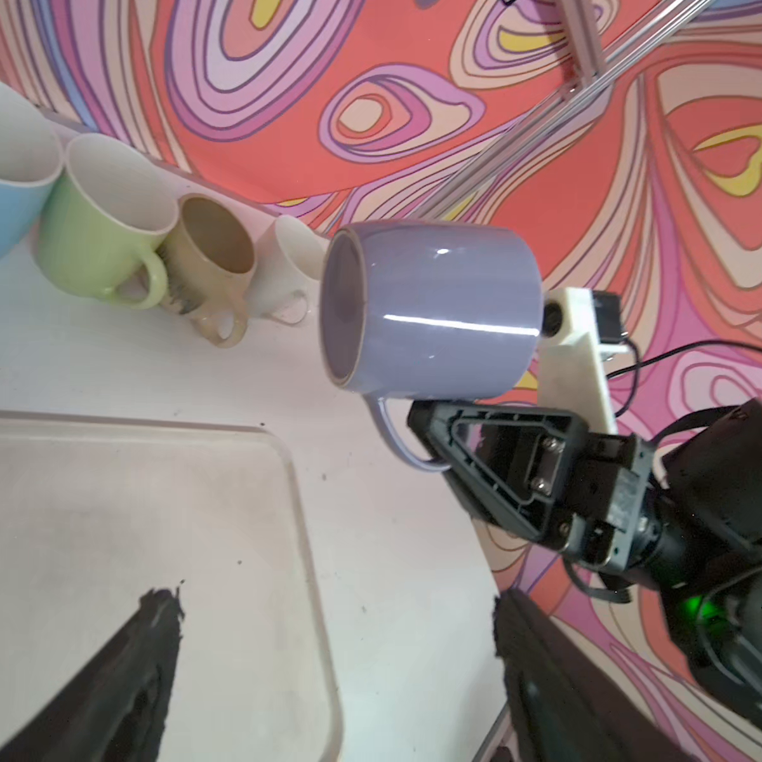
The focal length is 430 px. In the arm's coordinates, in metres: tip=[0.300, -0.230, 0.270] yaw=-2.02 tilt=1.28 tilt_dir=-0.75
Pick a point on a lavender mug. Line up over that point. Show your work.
Lavender mug: pixel (441, 316)
Where the gripper would land: (7, 703)
Offset right in the image ≈ 0.048 m
Offset up in the image ≈ 0.113 m
Image right, in the arm's axes = (cos(yaw), sin(yaw)) = (cos(-2.02), sin(-2.02)) = (-0.434, -0.901)
Image up, in the arm's axes = (-sin(yaw), cos(yaw)) = (0.901, -0.434)
Move = offset right × image right + offset up × image up = 0.048 × (-0.434, -0.901) + 0.113 × (0.901, -0.434) = (0.081, -0.092) m
Target = tip + move = (0.300, -0.230) + (0.081, -0.092) = (0.381, -0.322) m
Distance to move = √(0.081² + (-0.092)²) = 0.123 m
Lined up to begin with (within 0.02 m)? 0.123 ≥ 0.02, so no
